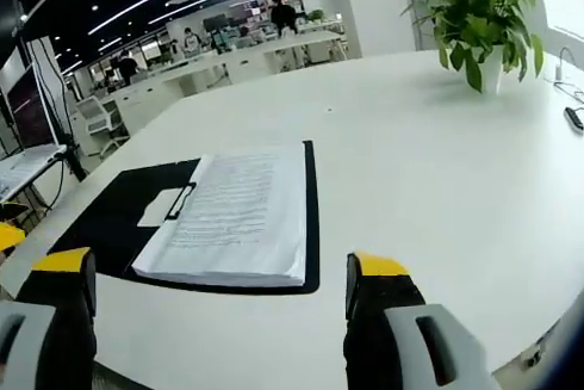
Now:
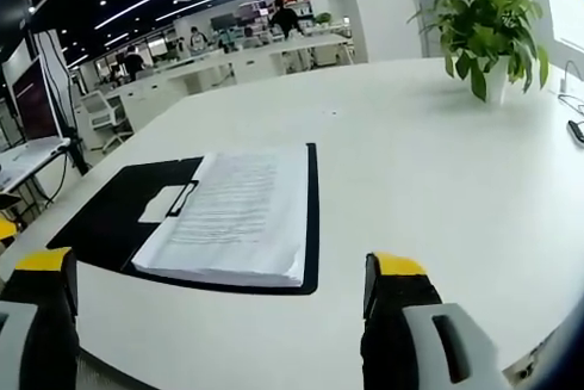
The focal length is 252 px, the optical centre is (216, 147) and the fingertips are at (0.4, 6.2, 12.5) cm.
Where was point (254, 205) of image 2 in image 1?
[252, 205]
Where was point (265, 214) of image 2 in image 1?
[263, 213]
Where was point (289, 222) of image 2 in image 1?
[288, 221]
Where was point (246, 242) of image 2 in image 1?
[245, 243]
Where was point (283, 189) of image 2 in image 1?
[280, 188]
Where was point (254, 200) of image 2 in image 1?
[252, 201]
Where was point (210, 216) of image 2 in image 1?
[208, 218]
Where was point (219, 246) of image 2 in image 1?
[219, 247]
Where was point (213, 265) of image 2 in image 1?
[214, 267]
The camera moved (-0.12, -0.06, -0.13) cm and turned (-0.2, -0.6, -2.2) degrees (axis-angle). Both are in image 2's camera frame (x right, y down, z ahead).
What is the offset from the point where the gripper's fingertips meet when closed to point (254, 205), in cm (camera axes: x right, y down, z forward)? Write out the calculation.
Match in image 1: (252, 205)
Lens distortion: small
Corrected for the turn = (252, 205) rotated by (0.2, 0.6, 2.2) degrees = (252, 206)
Disparity in x = 252 − 254 = -2 px, too small to triangulate
Depth by eye ≈ 34.3 cm
Right of the camera ≈ 5.3 cm
Down from the camera ≈ 8.1 cm
From the fingertips = (right, down, depth) − fingertips = (5.3, 8.1, 34.3) − (0.4, 6.2, 12.5) = (4.9, 1.9, 21.8) cm
If I closed now, would that point be between the fingertips? no
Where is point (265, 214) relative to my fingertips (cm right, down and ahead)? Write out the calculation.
Match in image 1: (263, 213)
Lens distortion: small
Corrected for the turn = (263, 213) rotated by (0.2, 0.6, 2.2) degrees = (263, 214)
Disparity in x = 263 − 265 = -2 px, too small to triangulate
Depth by eye ≈ 31.8 cm
Right of the camera ≈ 6.4 cm
Down from the camera ≈ 8.7 cm
From the fingertips = (right, down, depth) − fingertips = (6.4, 8.7, 31.8) − (0.4, 6.2, 12.5) = (6.0, 2.5, 19.3) cm
If I closed now, would that point be between the fingertips? no
